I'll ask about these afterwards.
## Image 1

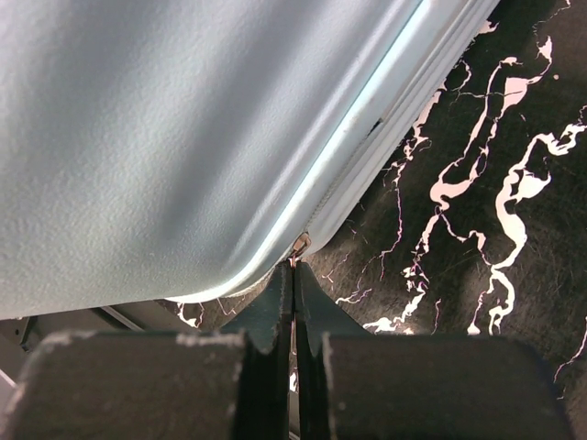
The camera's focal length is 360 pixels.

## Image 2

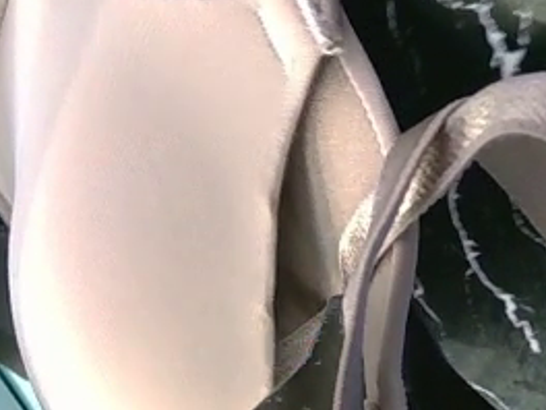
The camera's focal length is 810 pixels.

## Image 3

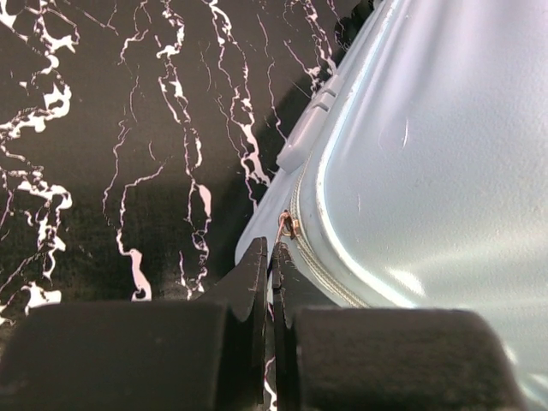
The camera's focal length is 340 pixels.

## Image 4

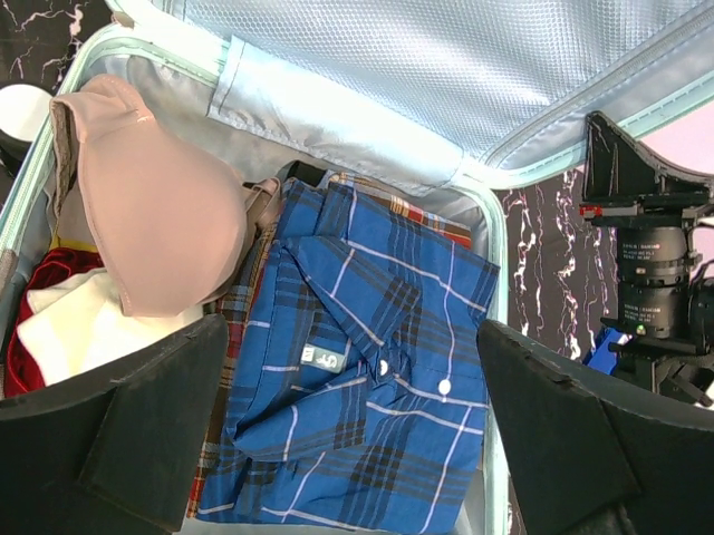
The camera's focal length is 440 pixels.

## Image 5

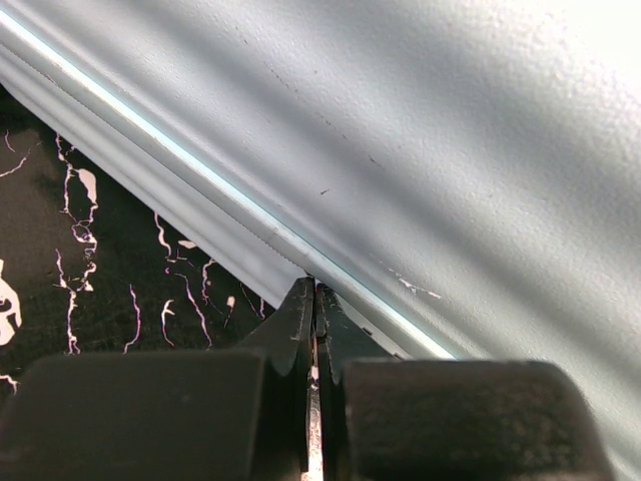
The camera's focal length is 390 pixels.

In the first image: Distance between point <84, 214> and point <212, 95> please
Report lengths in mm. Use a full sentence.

The segment joining point <84, 214> and point <212, 95> has a length of 43 mm.

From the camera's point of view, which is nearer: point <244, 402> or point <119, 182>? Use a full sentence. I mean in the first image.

Comparing point <244, 402> with point <119, 182>, the nearer to the camera is point <244, 402>.

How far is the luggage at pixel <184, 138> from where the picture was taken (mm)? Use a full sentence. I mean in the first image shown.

The estimated depth of the luggage at pixel <184, 138> from the camera is 92 mm.

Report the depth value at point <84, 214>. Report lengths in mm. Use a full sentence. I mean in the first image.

Along the camera's viewing axis, point <84, 214> is 88 mm out.

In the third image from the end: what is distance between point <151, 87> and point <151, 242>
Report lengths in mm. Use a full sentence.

A straight line from point <151, 87> to point <151, 242> would be 131 mm long.

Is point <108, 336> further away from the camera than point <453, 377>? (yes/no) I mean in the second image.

Yes.

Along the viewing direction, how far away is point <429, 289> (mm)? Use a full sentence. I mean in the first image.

The distance from the camera to point <429, 289> is 241 mm.

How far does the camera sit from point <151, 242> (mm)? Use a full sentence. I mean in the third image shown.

The camera depth at point <151, 242> is 240 mm.

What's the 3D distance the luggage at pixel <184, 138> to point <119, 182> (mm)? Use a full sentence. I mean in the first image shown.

As the crow flies, the luggage at pixel <184, 138> to point <119, 182> is 19 mm.

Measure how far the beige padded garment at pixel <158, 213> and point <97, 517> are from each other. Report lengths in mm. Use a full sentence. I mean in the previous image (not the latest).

The segment joining the beige padded garment at pixel <158, 213> and point <97, 517> has a length of 251 mm.

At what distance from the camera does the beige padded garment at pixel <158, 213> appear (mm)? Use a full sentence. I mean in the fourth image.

In camera coordinates, the beige padded garment at pixel <158, 213> has a depth of 294 mm.

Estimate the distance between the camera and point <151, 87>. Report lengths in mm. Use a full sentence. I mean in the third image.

Measured from the camera, point <151, 87> is 276 mm away.

